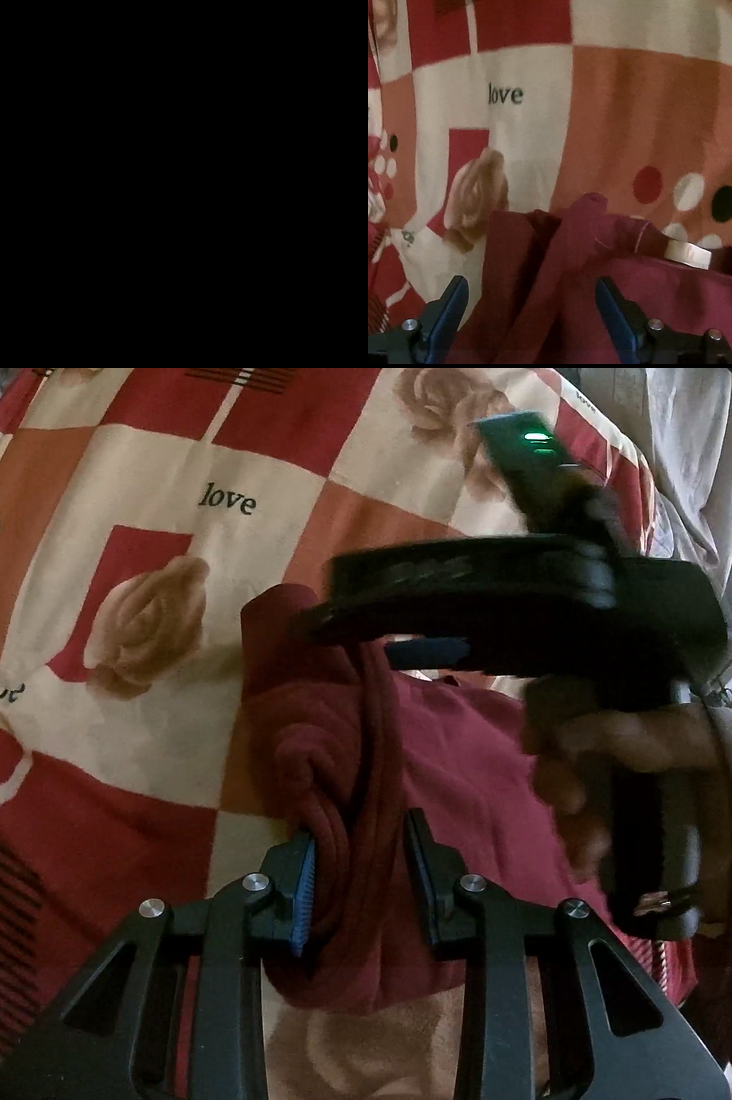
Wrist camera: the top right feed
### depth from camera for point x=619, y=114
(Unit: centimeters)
approx. 18 cm

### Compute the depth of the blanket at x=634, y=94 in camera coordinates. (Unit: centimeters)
approx. 17 cm

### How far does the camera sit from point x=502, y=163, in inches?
approx. 10 in

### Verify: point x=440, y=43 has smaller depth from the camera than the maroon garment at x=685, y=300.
no

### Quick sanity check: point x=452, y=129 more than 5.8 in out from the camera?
yes

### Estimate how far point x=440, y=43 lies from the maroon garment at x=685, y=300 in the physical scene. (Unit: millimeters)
approx. 393 mm

